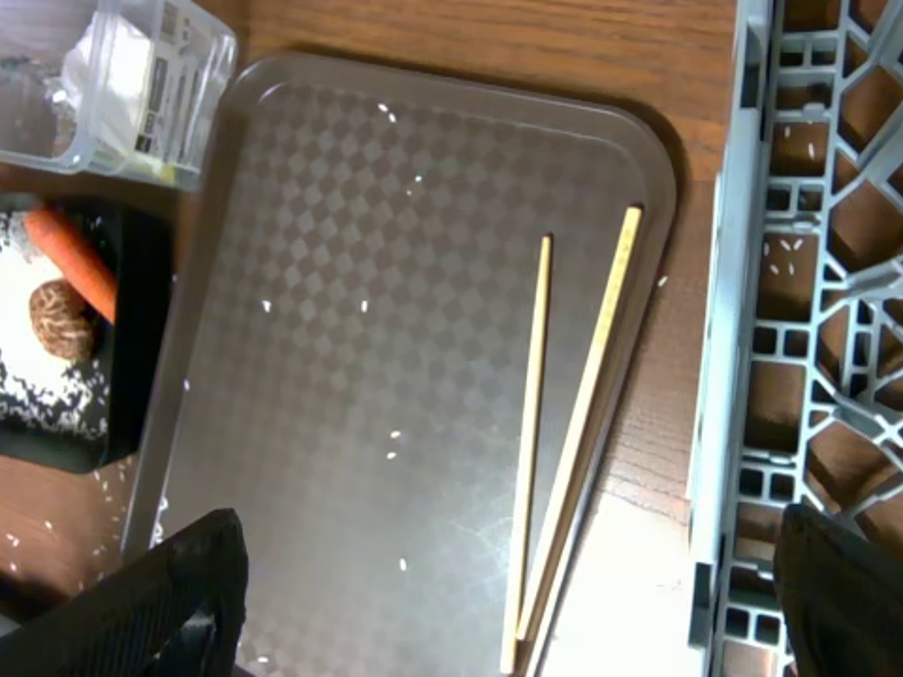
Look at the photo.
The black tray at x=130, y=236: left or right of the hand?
left
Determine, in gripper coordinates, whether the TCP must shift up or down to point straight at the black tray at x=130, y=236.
down
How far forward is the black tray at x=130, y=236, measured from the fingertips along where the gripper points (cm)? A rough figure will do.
32
